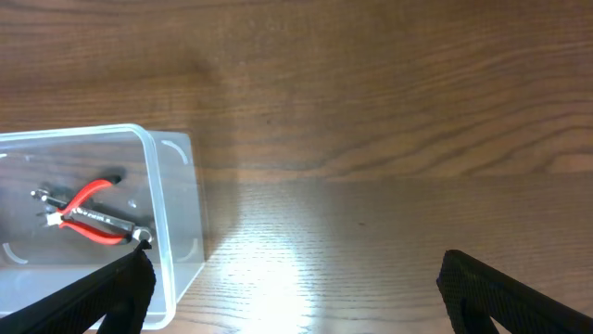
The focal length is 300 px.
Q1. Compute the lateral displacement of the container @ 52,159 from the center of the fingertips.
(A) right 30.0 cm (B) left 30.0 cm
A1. B

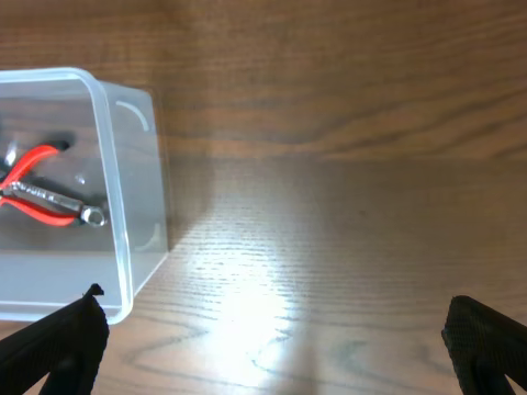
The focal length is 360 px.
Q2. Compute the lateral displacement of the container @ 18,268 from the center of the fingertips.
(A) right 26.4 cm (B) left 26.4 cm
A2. B

